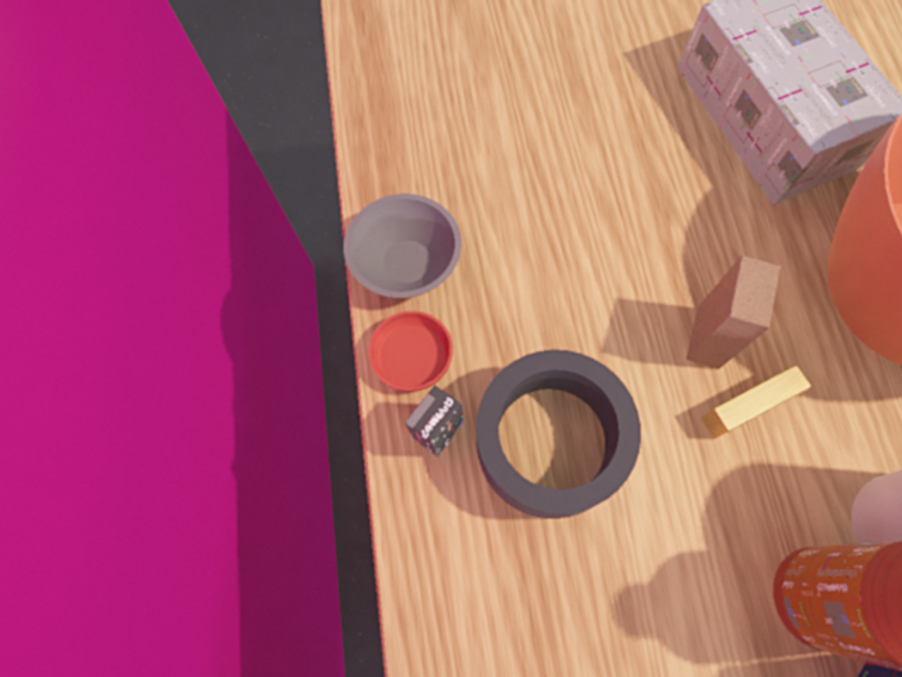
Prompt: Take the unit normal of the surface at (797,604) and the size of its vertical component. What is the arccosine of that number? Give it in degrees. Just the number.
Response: 90

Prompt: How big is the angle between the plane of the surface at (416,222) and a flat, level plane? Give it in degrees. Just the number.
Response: 52

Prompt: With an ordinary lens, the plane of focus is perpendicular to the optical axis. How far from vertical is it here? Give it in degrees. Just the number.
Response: 70

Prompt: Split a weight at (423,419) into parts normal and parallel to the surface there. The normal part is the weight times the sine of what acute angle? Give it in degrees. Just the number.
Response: 90

